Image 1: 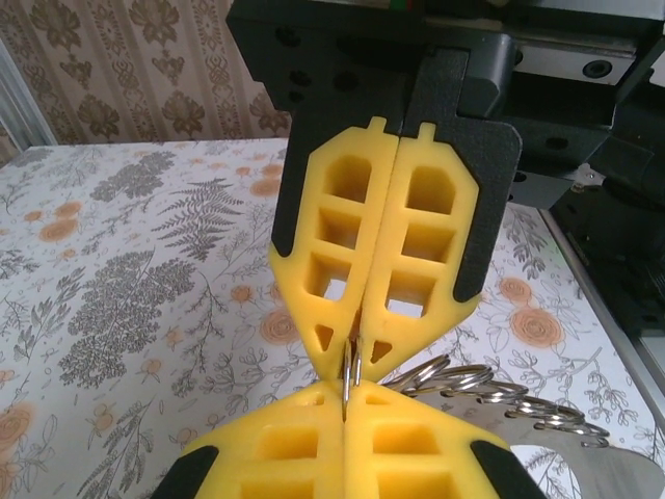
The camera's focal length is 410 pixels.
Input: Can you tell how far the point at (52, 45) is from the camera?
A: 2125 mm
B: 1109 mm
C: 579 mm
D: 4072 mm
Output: C
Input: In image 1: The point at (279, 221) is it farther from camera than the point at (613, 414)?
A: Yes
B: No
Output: B
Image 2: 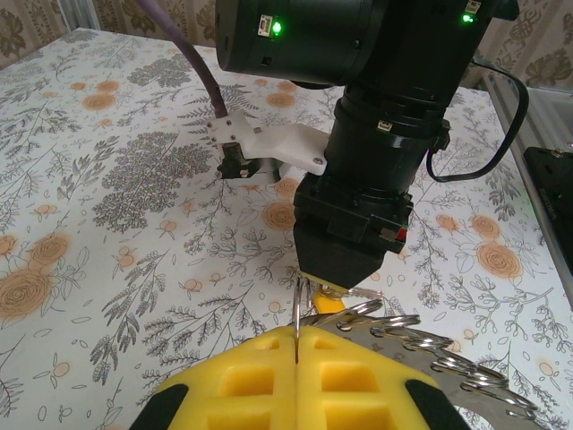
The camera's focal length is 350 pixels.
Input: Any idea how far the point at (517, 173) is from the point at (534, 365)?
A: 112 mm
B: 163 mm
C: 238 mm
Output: C
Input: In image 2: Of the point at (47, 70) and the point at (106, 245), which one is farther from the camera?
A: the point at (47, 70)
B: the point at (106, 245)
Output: A
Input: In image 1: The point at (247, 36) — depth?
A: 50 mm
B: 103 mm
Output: B
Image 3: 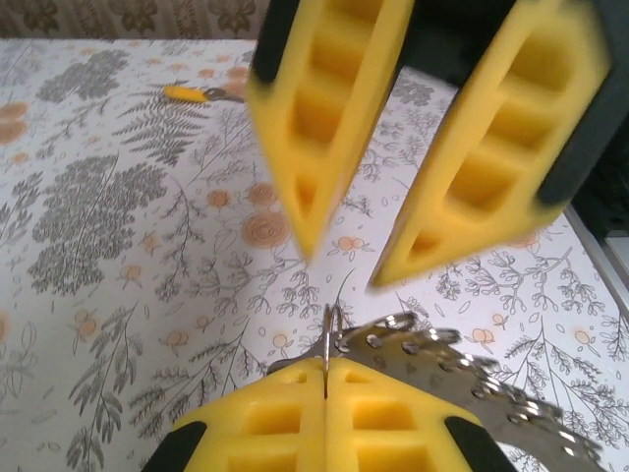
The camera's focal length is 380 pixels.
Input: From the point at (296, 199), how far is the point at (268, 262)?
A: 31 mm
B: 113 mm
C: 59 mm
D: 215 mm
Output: D
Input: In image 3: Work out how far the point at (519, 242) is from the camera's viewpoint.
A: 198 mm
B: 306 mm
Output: B
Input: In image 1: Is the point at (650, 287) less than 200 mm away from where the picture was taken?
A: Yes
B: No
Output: B
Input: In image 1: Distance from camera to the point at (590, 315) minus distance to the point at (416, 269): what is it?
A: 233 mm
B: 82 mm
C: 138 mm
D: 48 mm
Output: A
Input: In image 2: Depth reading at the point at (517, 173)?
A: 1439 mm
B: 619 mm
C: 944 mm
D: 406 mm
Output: D
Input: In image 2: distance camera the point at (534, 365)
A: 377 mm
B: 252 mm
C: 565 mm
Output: B
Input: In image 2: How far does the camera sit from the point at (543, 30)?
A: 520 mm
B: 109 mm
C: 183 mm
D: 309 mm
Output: A
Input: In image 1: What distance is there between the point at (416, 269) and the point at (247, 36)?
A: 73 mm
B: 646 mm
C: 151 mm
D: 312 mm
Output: A
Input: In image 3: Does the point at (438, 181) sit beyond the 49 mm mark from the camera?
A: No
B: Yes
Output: B
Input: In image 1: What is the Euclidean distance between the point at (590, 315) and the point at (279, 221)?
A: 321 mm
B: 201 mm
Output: A
